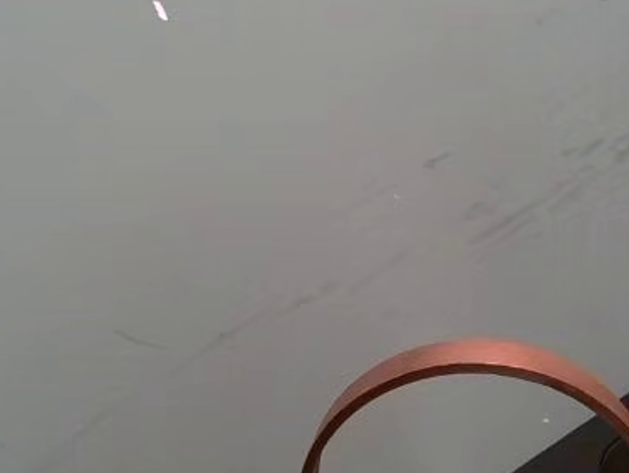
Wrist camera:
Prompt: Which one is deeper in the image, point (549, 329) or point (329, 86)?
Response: point (549, 329)

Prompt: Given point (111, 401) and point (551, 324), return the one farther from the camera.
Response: point (551, 324)

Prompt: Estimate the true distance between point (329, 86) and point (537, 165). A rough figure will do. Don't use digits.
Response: sixteen centimetres

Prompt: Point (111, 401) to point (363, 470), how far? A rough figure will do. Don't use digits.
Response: eighteen centimetres

